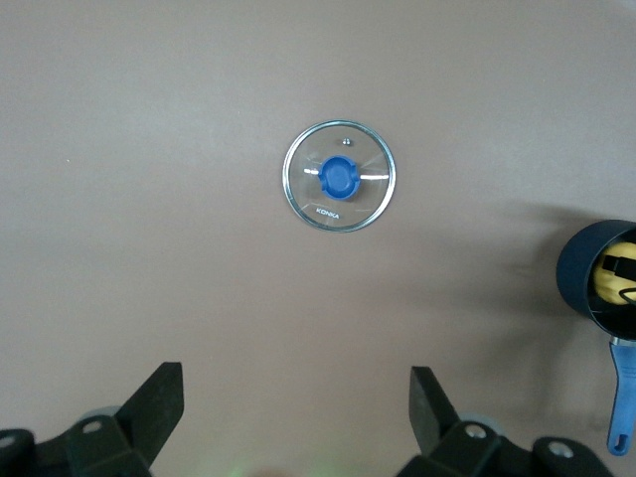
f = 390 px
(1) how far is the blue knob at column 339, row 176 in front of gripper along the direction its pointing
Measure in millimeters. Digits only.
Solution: 393
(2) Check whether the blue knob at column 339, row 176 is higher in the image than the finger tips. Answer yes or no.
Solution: yes
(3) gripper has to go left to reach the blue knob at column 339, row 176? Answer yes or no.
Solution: no
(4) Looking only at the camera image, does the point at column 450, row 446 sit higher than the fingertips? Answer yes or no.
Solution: no
